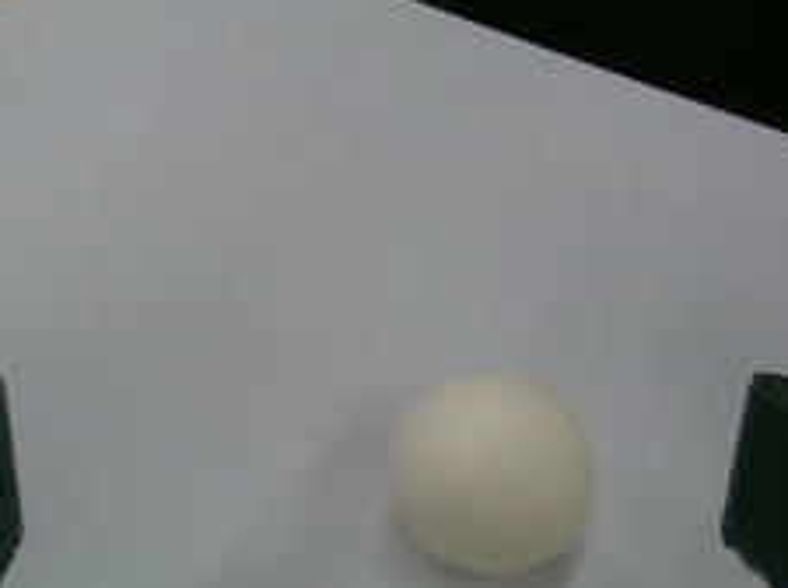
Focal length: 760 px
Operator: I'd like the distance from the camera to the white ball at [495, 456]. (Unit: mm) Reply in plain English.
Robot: The depth is 137 millimeters.
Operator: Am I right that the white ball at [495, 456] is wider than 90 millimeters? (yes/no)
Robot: no
